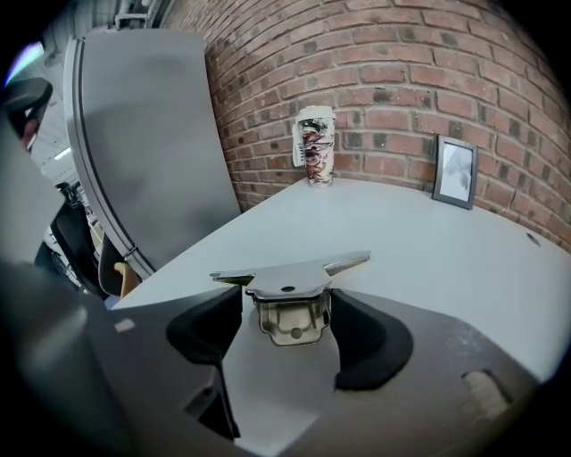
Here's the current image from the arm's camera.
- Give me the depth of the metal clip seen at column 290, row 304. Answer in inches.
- Its depth is about 3.0 in.
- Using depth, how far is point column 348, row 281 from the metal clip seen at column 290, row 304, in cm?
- Roughly 6.6 cm in a straight line.
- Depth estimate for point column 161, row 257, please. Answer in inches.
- The depth is 15.8 in.
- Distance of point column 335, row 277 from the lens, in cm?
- Depth: 11.9 cm.
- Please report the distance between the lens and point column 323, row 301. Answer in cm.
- The depth is 7.7 cm.
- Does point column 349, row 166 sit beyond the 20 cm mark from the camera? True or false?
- true
